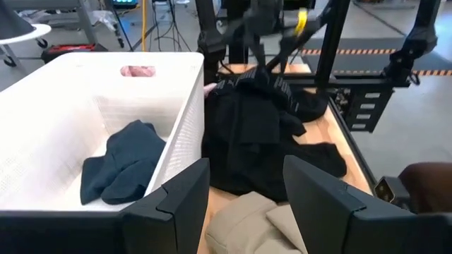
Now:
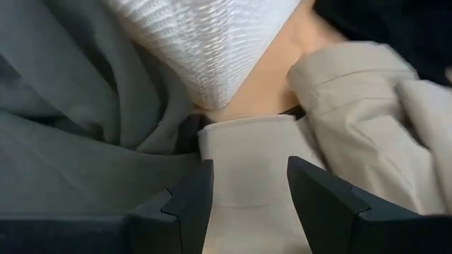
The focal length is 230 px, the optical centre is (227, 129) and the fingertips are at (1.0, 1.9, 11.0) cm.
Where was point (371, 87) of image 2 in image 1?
[253, 225]
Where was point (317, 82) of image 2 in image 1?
[222, 237]
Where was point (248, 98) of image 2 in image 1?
out of view
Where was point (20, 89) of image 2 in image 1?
out of view
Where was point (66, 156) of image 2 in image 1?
out of view
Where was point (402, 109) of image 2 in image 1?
[276, 229]
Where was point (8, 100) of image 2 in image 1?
out of view
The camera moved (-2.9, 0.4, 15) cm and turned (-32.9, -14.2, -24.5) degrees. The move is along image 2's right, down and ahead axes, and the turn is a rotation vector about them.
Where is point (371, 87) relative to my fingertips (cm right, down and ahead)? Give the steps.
In image 1: (253, 225)
Lens distortion: small
Corrected for the turn = (253, 225) rotated by (32.9, 14.2, 24.5) degrees = (295, 106)
Parallax in x = 295 - 371 = -76 px
Pixels from centre = 295 - 227 = 68 px
Depth = (focal length * move right - pixels from centre * move ahead) / parallax = (230 * (-2.9) - 68 * 15) / (-76) = (-667 - 1020) / (-76) = -1687 / (-76) = 22.2 cm
Right of the camera = (x - centre x) * depth / focal length = (371 - 227) * 22.2 / 230 = 13.9 cm
Down from the camera = (y - centre y) * depth / focal length = (87 - 129) * 22.2 / 230 = -4.1 cm
From the fingertips = (right, down, depth) - fingertips = (13.9, -4.1, 22.2) - (1.0, 1.9, 11.0) = (12.9, -6.0, 11.2) cm
Is that point where the fingertips would close? no
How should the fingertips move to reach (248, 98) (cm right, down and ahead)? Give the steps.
In image 1: out of view, so can't triangulate
Depth: about 27.6 cm
Right of the camera = (x - centre x) * depth / focal length = (248 - 227) * 27.6 / 230 = 2.5 cm
Down from the camera = (y - centre y) * depth / focal length = (98 - 129) * 27.6 / 230 = -3.7 cm
From the fingertips = (right, down, depth) - fingertips = (2.5, -3.7, 27.6) - (1.0, 1.9, 11.0) = (1.5, -5.6, 16.6) cm
Is that point where the fingertips would close? no
